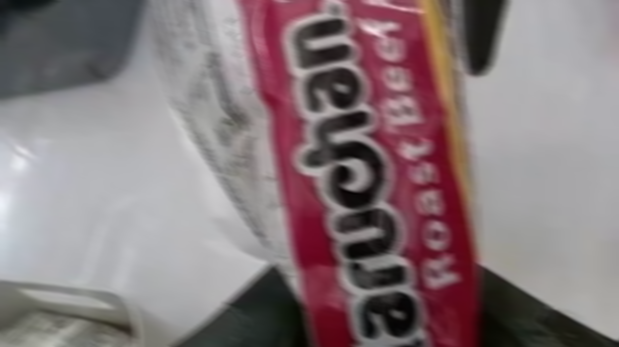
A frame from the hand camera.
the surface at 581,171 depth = 27.0 centimetres
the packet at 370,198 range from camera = 6.6 centimetres
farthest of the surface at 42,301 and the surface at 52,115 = The surface at 52,115
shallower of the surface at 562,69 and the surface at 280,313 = The surface at 280,313
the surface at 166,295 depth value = 31.7 centimetres
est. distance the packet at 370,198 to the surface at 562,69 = 28.9 centimetres
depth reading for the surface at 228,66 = 7.4 centimetres
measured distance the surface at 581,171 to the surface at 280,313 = 25.2 centimetres
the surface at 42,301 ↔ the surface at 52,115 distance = 21.6 centimetres
